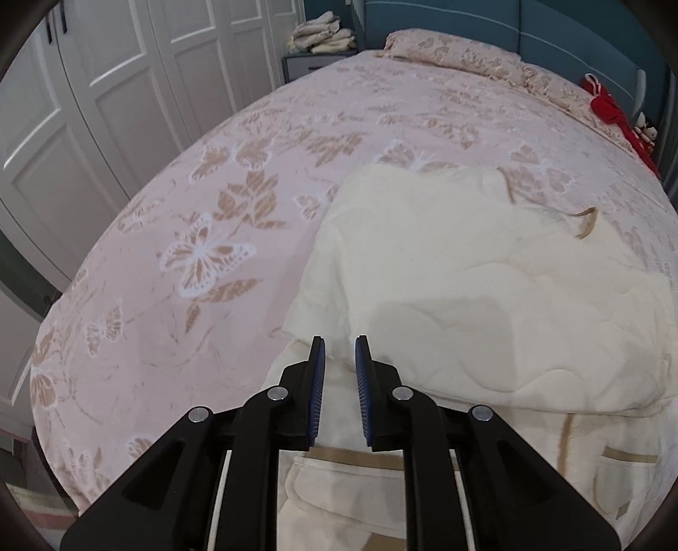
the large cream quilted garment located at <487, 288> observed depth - 16.3 cm.
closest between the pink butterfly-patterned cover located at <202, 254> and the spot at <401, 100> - The pink butterfly-patterned cover located at <202, 254>.
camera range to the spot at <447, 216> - 20.1 cm.
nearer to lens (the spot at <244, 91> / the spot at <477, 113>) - The spot at <477, 113>.
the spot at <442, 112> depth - 46.5 cm.
